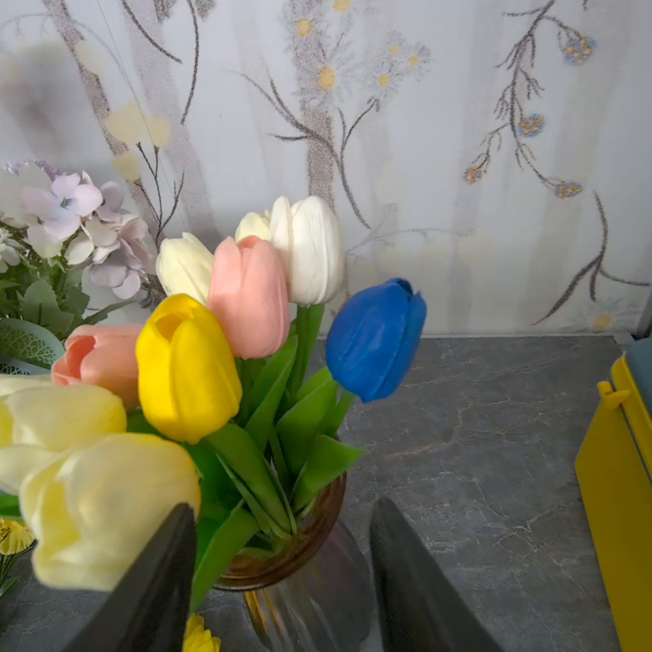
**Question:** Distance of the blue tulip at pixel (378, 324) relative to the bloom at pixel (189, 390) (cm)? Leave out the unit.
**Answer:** 6.7

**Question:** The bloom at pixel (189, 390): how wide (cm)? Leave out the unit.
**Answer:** 3.1

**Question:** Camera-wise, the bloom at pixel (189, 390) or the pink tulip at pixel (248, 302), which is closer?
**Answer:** bloom

